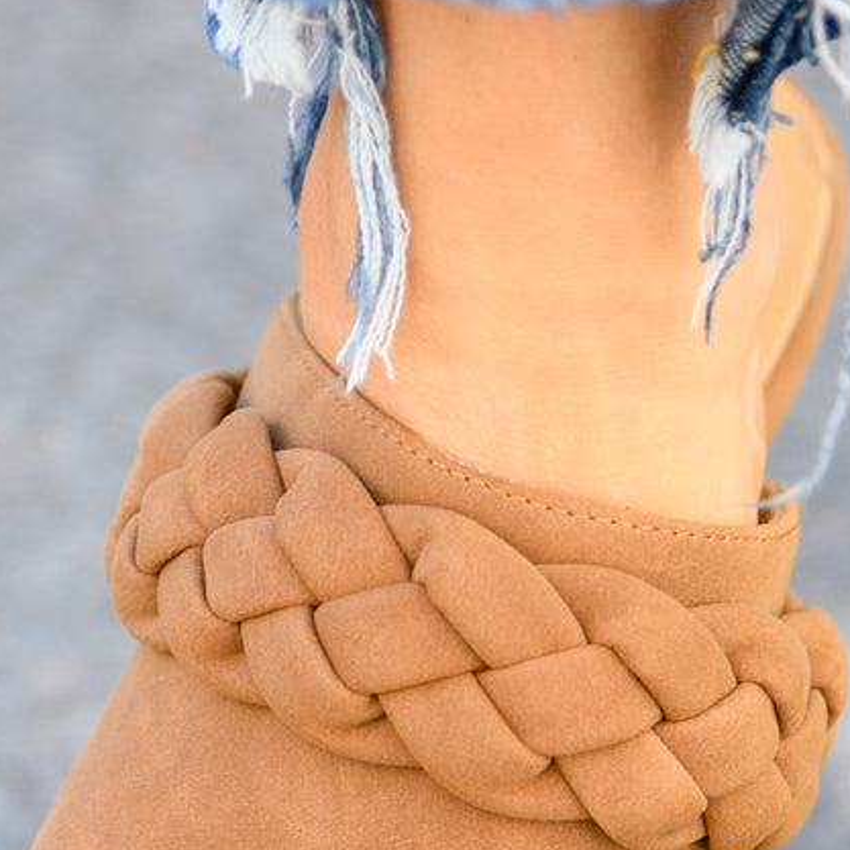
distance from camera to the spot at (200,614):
29.4 inches
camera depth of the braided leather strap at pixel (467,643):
28.7 inches
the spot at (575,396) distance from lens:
29.1 inches
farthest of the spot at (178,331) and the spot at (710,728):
the spot at (178,331)
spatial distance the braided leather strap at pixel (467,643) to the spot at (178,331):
16.2 inches
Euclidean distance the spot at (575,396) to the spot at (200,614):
2.5 inches
